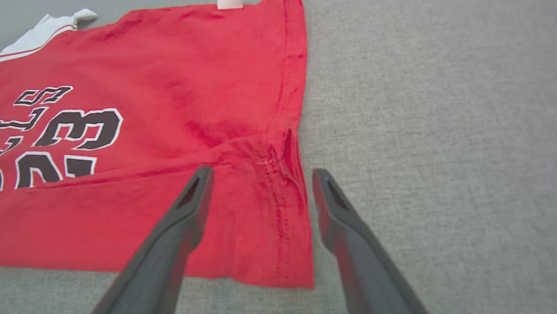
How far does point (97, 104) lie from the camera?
0.650ft

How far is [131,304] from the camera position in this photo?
0.054 meters

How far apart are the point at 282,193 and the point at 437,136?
94mm

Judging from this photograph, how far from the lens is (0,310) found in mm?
137

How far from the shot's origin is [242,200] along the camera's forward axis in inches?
5.55

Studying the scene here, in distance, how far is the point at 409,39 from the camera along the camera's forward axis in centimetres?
18.9

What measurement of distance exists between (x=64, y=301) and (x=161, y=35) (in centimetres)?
22.0

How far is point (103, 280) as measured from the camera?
0.137 metres

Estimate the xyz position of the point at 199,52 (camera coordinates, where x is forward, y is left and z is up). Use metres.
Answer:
(0.210, 0.067, 0.088)

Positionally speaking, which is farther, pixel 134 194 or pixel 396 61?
pixel 396 61

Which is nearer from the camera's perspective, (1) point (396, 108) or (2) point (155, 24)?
(1) point (396, 108)

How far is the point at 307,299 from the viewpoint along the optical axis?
119 millimetres

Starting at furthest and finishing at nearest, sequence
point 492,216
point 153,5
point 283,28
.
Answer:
point 153,5, point 283,28, point 492,216

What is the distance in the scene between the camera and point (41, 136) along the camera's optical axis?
19.2cm

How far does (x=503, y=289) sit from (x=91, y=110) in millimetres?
281

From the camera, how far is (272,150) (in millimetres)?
141

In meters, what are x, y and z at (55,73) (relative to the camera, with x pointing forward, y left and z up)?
(0.236, 0.222, 0.084)

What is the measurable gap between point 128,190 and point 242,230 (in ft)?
0.261

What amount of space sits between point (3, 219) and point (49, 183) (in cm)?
4.2

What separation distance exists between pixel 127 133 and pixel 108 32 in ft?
0.481

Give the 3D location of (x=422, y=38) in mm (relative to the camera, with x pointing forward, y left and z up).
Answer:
(188, -105, 86)

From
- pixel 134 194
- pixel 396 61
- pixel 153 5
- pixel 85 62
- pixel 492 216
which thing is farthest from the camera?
pixel 153 5
